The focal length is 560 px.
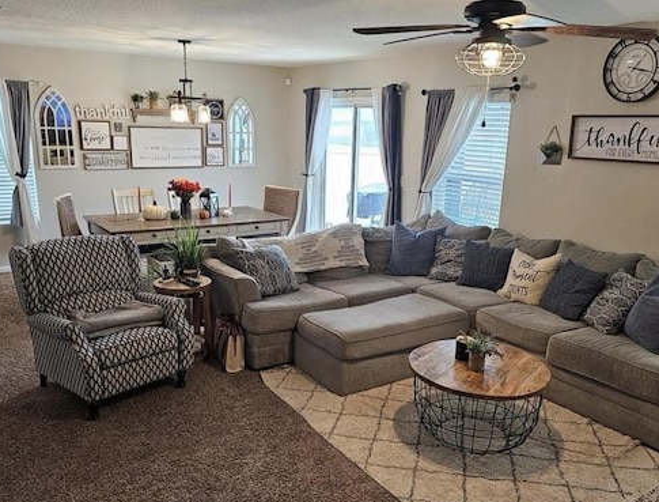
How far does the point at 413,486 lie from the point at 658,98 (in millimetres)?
3201

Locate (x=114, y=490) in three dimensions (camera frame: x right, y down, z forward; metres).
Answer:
(-1.04, 1.16, 2.67)

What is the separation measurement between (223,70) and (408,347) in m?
5.13

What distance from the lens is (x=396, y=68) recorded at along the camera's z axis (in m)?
6.24

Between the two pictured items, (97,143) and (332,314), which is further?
(97,143)

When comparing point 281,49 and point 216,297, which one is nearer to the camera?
point 216,297

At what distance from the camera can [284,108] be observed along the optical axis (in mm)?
8175

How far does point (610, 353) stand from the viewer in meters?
3.28

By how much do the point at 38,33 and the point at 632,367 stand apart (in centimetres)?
544

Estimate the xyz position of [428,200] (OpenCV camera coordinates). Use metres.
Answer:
(1.04, -0.52, 5.86)

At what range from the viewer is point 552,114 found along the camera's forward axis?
471 centimetres

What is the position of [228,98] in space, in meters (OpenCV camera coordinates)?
(-1.35, -2.04, 7.67)

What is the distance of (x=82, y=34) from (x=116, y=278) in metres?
2.50

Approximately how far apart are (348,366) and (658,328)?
1.90 m

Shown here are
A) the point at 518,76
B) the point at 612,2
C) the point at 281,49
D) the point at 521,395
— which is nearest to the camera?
the point at 521,395

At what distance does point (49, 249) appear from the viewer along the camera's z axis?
366cm

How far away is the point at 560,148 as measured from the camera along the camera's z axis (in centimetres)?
463

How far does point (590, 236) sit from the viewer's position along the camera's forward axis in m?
4.48

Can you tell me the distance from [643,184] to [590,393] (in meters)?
1.67

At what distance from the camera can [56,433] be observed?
10.4 feet

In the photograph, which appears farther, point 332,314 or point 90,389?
point 332,314

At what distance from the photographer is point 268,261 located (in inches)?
172

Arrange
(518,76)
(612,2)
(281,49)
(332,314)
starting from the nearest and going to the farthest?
(612,2) → (332,314) → (518,76) → (281,49)
